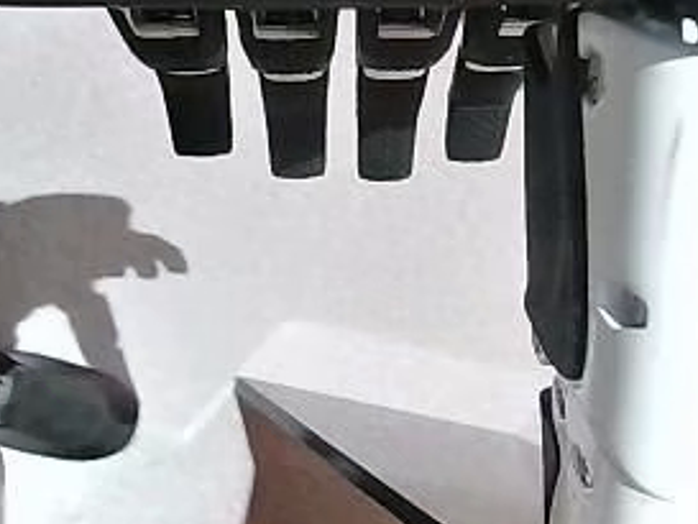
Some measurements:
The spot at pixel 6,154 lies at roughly 58 centimetres from the camera.
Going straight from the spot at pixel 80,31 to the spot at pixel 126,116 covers 7 centimetres.
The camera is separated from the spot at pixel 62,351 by 58 centimetres.
